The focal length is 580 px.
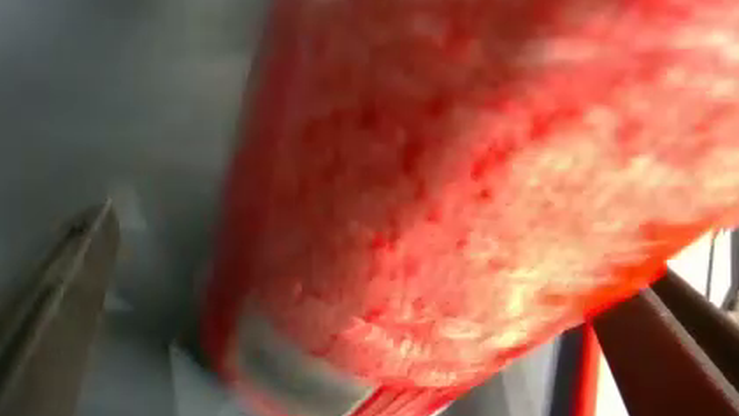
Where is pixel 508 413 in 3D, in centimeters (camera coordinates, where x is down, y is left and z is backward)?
(5.3, -3.5, -14.9)

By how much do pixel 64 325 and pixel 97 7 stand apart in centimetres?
14.6

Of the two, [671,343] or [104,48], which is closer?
[671,343]

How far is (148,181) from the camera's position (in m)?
0.160

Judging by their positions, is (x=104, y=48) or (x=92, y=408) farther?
(x=104, y=48)

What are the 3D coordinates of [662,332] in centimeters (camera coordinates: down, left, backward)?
(2.0, -4.6, -9.5)

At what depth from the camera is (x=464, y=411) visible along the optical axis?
0.478 ft

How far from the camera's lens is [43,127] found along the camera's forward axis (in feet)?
0.534

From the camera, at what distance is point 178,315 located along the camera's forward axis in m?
0.141

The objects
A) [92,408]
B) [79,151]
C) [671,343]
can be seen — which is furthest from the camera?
[79,151]

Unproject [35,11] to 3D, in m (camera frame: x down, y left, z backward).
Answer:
(-0.068, 0.114, -0.188)

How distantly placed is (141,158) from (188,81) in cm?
3.5

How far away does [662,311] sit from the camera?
0.317 feet

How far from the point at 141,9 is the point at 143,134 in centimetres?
5.8

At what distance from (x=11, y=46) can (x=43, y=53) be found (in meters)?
0.011

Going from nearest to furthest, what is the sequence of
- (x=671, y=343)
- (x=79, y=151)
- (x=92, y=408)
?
1. (x=671, y=343)
2. (x=92, y=408)
3. (x=79, y=151)

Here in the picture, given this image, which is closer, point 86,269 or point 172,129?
point 86,269

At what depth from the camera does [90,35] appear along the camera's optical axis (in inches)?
7.37

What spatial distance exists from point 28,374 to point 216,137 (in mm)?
108

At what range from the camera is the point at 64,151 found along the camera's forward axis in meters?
0.159

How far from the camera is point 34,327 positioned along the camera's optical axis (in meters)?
0.081

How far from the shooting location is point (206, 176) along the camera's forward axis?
16.6 centimetres

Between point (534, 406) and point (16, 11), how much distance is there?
0.205m
